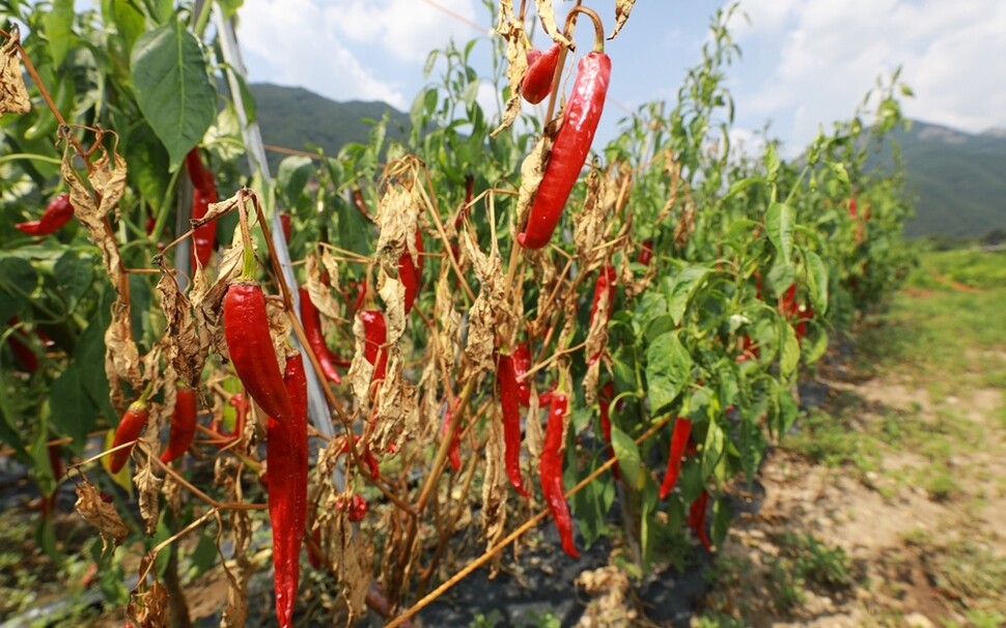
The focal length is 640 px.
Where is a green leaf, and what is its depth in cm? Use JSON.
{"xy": [173, 87], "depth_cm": 43.7}
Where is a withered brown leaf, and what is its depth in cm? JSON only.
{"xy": [101, 514], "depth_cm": 37.9}
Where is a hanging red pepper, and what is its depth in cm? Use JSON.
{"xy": [570, 141], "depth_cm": 35.9}
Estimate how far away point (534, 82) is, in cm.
35.3
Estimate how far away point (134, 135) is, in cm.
53.3
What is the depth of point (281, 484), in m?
0.370
